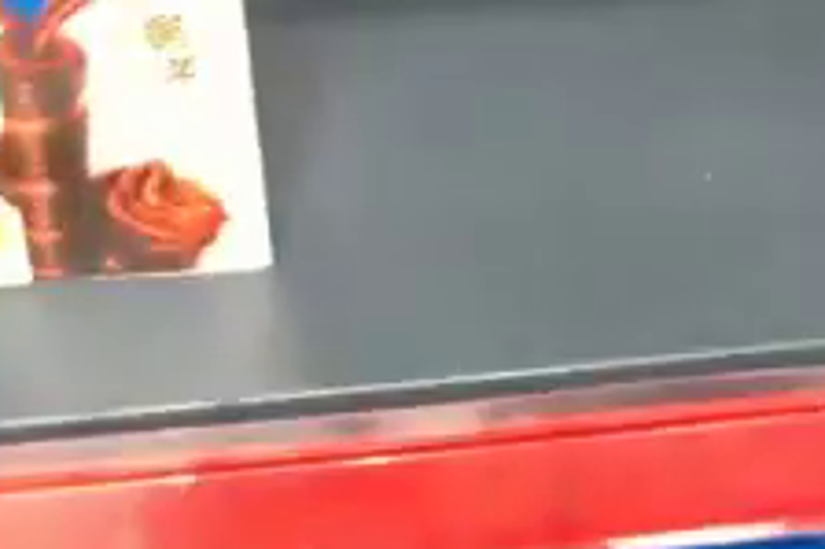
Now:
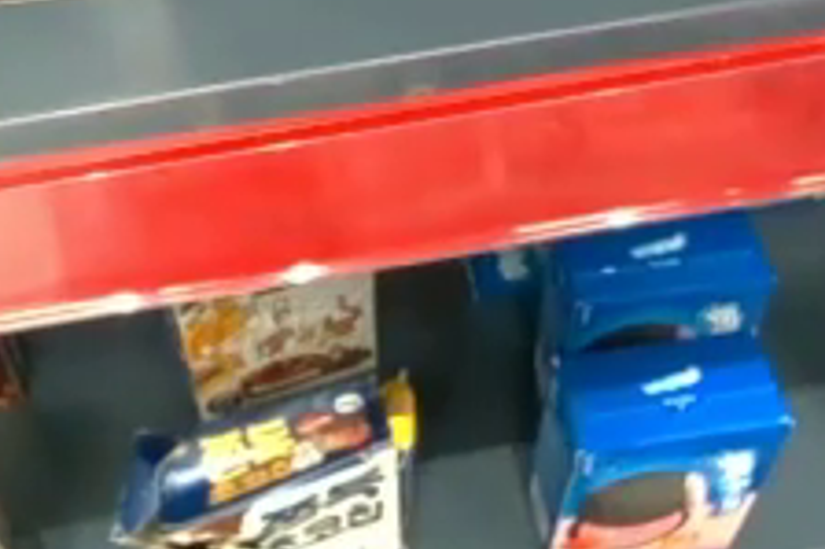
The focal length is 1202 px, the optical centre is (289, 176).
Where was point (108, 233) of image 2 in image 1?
[193, 525]
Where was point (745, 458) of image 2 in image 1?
out of view
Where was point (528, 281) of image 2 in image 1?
hidden
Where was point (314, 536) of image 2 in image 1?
out of view
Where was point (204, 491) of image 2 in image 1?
out of view
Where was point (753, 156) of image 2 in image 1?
out of view
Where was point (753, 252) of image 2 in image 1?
out of view
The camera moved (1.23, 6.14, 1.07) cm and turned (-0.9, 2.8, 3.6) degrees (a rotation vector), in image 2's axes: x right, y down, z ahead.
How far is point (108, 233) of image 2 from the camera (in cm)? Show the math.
In image 1: (193, 525)
Lens distortion: small
Without the rotation = (193, 525) rotated by (0.9, -2.8, -3.6) degrees = (156, 513)
Shift in y = 513 - 233 = 280 px
Pixels from centre = 513 - 176 = 337 px
Depth = (focal length * move down - pixels from centre * move ahead) / shift = (1202 * 6.14 - 337 * 1.07) / 280 = (7380.28 - 360.59) / 280 = 7019.69 / 280 = 25.1 cm
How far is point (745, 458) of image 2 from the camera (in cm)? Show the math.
In image 1: out of view, so can't triangulate
Depth ~ 50.5 cm
